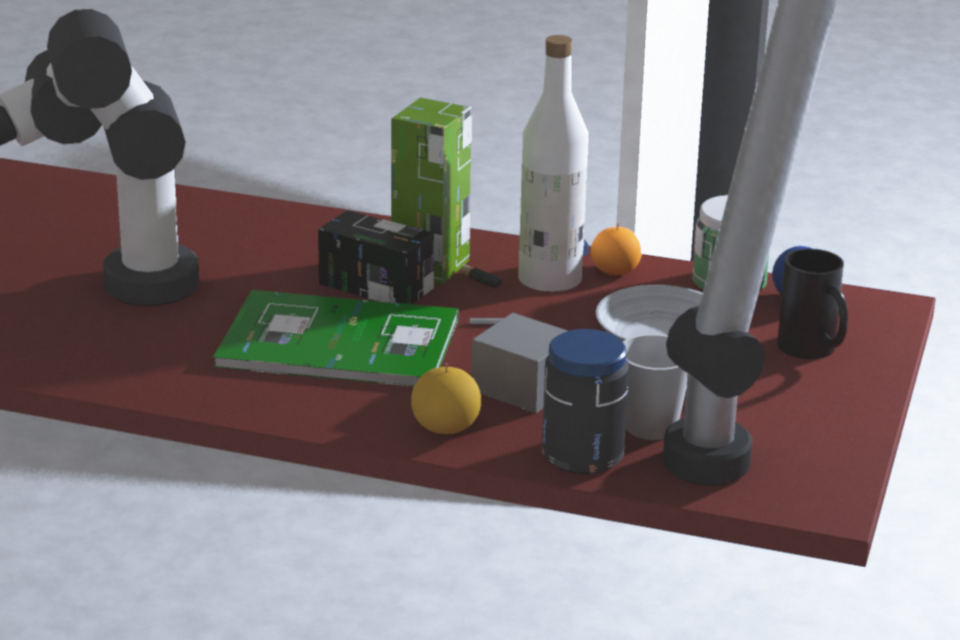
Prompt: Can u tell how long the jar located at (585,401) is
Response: In real life, the jar located at (585,401) is about 0.15 m long.

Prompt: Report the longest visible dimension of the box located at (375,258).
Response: The overall length of the box located at (375,258) works out to 0.14 m.

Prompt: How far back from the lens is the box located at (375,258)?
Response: The photo places the box located at (375,258) at a depth of 2.48 m.

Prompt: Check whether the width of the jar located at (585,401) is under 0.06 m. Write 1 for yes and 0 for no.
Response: 0

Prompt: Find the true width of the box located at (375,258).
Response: The box located at (375,258) measures 0.09 m across.

